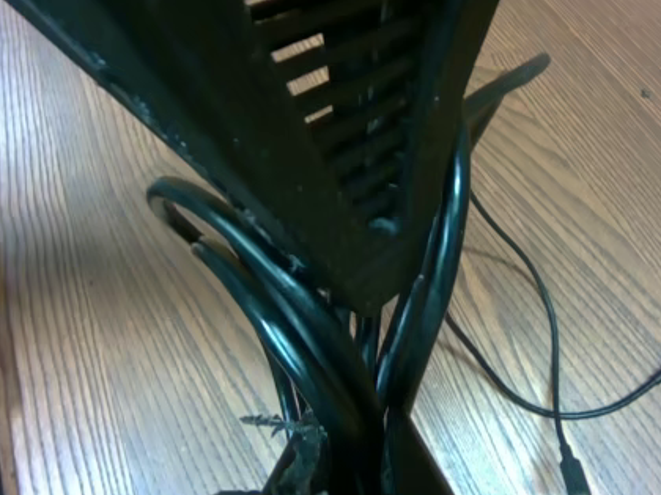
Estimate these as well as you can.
### Am I right that the spot at pixel (383, 417) is closer to the camera than the spot at pixel (540, 330), or not? Yes or no?
yes

### What margin of depth does the spot at pixel (491, 492) have over the spot at pixel (389, 172)? (in cm) Tell me briefly.
25.1 cm behind.

### Checking: how far is the spot at pixel (351, 220) from my camera right now? (in cm) Answer in a sentence.
It's roughly 7.3 cm from the lens.

### please estimate depth for the spot at pixel (358, 280)
(in cm) Tell me briefly.
8.1 cm from the camera.

### If I'm looking through this camera, how far away is the spot at pixel (480, 0)? (in cm) Answer in a sentence.
I'd estimate 6.3 cm.

